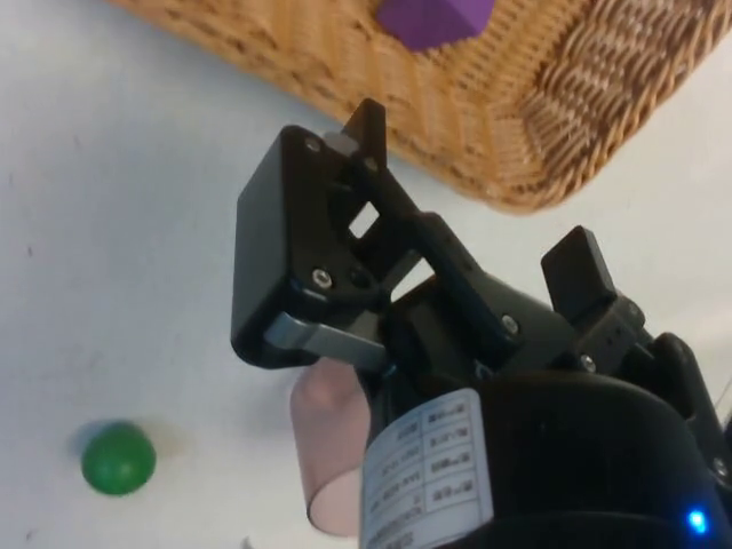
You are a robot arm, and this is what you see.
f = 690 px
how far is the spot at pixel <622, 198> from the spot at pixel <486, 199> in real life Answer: 14.2 cm
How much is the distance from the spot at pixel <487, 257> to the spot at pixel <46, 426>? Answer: 29.3 cm
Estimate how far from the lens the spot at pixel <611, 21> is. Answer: 33.1 cm
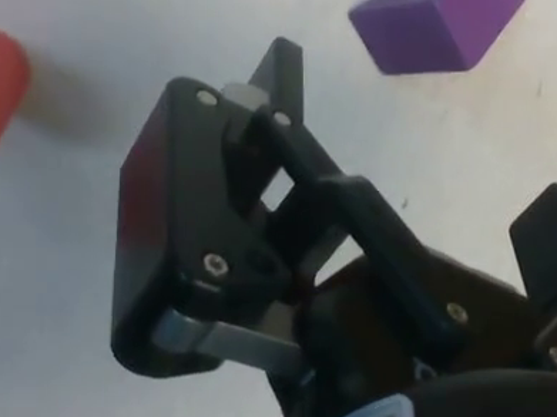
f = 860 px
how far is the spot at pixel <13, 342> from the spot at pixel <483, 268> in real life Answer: 21.6 cm
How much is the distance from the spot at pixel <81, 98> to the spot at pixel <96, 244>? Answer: 6.8 cm
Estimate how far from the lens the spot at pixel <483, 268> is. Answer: 37.9 cm
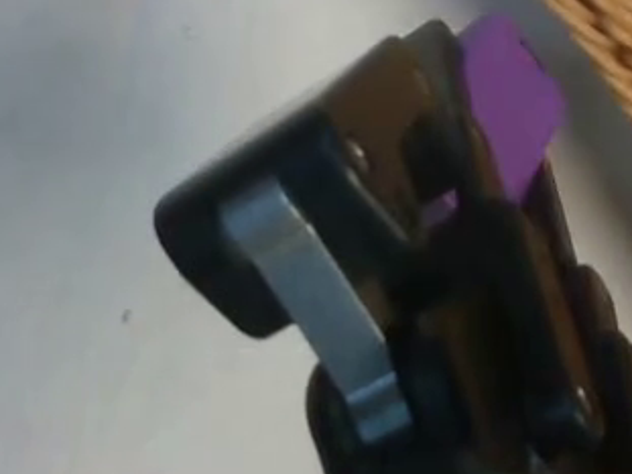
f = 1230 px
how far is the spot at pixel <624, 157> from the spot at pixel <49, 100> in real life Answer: 18.7 cm
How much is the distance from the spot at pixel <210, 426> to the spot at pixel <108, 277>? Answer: 7.1 cm
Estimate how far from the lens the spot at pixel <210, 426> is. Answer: 42.5 cm
